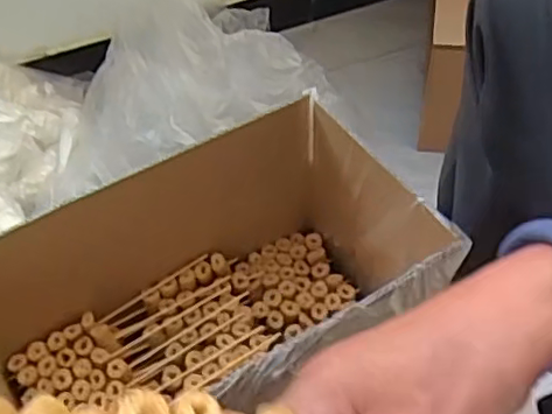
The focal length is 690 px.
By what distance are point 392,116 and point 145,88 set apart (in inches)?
15.03

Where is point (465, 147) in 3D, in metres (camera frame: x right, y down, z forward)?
(0.144, -0.045, 0.540)

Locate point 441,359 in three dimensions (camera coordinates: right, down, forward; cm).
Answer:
(5.8, 5.4, 24.7)

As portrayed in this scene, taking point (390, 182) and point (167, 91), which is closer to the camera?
point (390, 182)

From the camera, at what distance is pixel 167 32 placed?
2.979 feet

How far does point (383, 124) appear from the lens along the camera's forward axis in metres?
1.044

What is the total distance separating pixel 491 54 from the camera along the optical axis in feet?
1.601

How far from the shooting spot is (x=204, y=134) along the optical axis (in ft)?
2.977

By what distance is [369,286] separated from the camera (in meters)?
0.735

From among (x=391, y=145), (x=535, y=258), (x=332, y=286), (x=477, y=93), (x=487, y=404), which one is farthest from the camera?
(x=391, y=145)

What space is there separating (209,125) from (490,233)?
1.531 feet

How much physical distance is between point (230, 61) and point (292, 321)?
1.219ft

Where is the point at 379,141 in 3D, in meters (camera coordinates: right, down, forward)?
(0.148, -0.094, 1.006)

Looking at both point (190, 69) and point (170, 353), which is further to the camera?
point (190, 69)

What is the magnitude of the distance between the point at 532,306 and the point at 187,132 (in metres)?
0.680

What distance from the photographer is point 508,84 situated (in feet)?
1.630

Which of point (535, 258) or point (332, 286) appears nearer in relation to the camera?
point (535, 258)

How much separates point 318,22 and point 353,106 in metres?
0.255

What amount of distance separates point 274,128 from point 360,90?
0.412 meters

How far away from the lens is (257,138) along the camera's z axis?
0.661 metres

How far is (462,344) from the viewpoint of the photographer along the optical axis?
0.818 feet

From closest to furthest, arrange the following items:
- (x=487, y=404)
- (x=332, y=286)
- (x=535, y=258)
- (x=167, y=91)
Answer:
(x=487, y=404), (x=535, y=258), (x=332, y=286), (x=167, y=91)

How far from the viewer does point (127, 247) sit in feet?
2.205
